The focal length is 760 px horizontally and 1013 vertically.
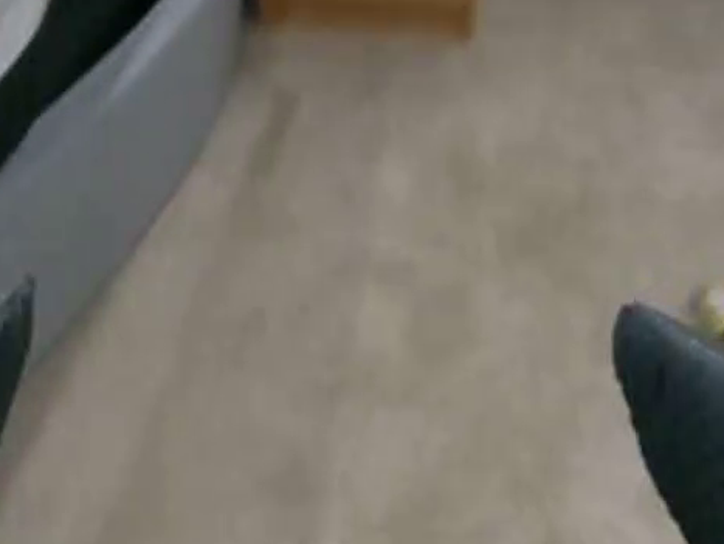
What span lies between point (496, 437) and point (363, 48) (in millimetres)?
749

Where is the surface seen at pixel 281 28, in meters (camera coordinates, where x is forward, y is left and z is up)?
(1.444, 0.154, 0.343)

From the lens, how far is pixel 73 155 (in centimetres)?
82.6

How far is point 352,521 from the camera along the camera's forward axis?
0.723 m

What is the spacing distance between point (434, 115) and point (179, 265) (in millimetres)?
481

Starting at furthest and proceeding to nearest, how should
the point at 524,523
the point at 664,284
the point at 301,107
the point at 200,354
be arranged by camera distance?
the point at 301,107
the point at 664,284
the point at 200,354
the point at 524,523

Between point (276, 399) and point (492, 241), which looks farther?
point (492, 241)

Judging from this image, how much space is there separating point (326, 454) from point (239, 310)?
208 millimetres

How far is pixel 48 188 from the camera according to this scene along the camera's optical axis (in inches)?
31.24

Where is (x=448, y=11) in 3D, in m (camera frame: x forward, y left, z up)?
(1.431, -0.153, 0.353)

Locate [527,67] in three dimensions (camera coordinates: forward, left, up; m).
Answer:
(1.370, -0.280, 0.262)

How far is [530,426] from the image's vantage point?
2.675ft

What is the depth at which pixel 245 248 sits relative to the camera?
3.270 feet

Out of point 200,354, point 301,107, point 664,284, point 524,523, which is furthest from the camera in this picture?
point 301,107

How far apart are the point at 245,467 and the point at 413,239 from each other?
0.372 m

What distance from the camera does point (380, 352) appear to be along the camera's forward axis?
0.878 meters

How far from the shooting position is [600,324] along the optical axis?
0.931 meters

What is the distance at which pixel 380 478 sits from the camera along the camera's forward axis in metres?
0.759

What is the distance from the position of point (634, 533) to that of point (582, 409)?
12.7 cm

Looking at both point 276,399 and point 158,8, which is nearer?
point 276,399

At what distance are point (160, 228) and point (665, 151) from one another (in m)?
0.745

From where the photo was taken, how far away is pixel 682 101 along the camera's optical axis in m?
1.300

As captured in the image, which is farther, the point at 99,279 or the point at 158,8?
the point at 158,8
